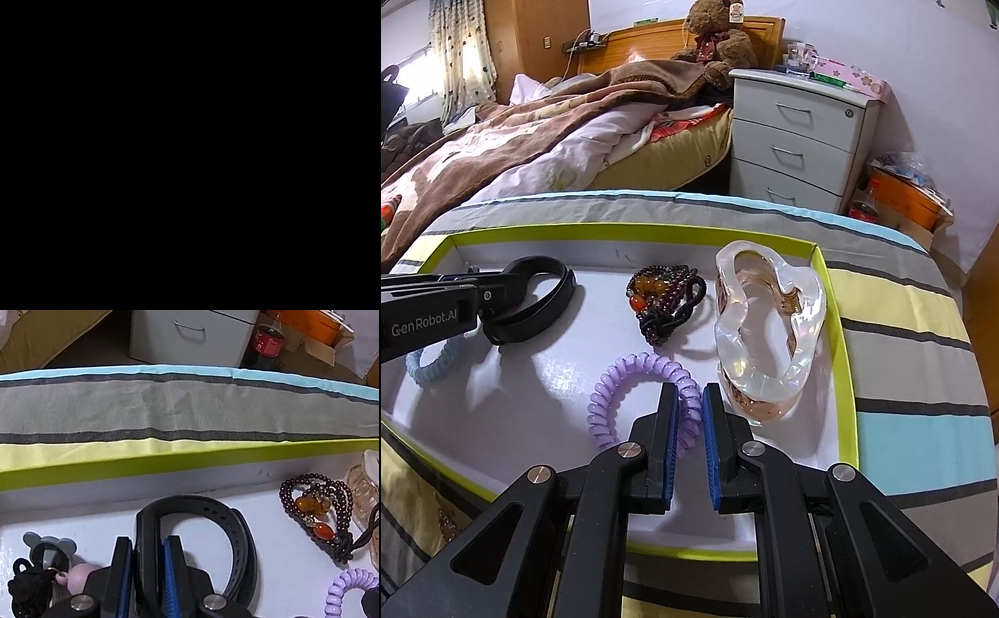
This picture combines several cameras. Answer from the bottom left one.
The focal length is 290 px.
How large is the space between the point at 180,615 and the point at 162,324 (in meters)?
0.928

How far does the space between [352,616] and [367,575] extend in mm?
26

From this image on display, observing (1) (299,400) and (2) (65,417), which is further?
(1) (299,400)

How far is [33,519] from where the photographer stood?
12.2cm

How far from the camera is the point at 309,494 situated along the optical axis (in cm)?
15.9

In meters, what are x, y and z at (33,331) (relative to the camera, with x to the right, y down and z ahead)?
(-0.309, -0.278, 0.494)

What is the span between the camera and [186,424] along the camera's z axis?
0.182 metres

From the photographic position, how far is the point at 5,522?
0.117 m

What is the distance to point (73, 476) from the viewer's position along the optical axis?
116 mm

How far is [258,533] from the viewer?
0.147 metres

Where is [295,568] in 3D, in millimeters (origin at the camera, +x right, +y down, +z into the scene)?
(58, 54, 141)

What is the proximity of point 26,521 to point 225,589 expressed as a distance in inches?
3.79

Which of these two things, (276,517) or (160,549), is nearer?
(160,549)

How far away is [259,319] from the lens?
3.015 feet

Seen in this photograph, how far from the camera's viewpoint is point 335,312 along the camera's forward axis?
1.011 metres

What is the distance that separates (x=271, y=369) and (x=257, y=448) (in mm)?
969

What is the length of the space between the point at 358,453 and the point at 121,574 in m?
0.164

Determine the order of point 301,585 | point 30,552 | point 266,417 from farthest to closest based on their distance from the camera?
point 266,417 → point 301,585 → point 30,552

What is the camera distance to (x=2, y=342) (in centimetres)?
38.6

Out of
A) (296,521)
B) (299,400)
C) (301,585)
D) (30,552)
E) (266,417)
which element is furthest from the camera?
(299,400)

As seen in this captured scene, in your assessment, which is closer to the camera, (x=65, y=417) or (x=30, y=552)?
(x=30, y=552)

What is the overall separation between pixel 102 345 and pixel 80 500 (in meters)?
0.991

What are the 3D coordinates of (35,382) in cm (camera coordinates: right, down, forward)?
(-10.3, -5.7, 17.5)
